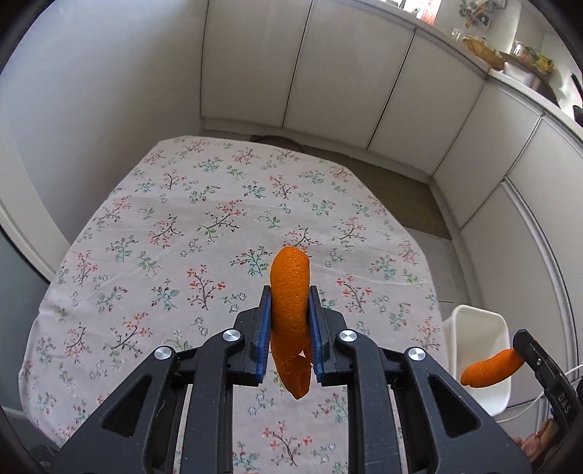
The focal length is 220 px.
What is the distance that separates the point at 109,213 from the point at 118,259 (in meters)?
0.099

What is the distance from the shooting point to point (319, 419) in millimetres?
190

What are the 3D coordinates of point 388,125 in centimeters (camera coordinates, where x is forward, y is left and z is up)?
(83.8, -42.9, 50.2)

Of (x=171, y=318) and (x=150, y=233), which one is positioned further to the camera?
(x=150, y=233)

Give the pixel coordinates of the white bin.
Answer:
[477, 328]

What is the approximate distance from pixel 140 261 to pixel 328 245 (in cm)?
27.6

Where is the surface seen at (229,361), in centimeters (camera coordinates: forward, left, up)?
(6.8, 2.1, -4.2)

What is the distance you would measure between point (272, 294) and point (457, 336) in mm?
493

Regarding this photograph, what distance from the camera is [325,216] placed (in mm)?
370

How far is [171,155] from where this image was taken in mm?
399

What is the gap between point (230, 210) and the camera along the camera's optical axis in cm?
33.4

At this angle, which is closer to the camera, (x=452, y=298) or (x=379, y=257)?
(x=379, y=257)

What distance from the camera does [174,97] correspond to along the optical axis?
0.616m

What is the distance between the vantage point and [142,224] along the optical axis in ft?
0.956

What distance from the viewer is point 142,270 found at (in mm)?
253

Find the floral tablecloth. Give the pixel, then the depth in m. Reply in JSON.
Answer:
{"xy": [182, 237], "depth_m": 0.296}

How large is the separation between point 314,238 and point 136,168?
379 millimetres

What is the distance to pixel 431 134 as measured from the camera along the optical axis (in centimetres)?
81.9

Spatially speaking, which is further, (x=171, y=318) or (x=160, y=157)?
(x=160, y=157)
